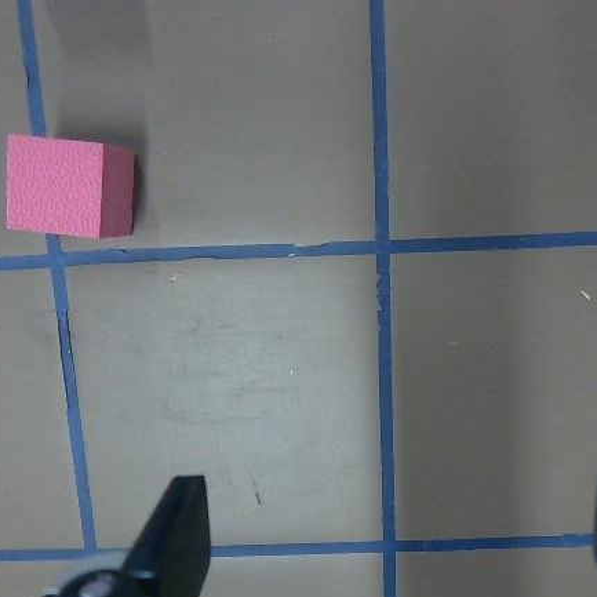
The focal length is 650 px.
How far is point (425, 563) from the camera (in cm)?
51.8
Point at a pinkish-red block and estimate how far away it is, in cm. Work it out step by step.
Pixel: (68, 188)
Endpoints: (7, 182), (135, 194)
Apparent span = sqrt((135 - 7)^2 + (194 - 182)^2) = 129 px
True span: about 8.0 cm
Distance = focal length * true span / apparent span = 650 * 8.0 / 129 = 40.3 cm
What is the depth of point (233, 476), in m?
0.505
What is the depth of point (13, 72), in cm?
44.6
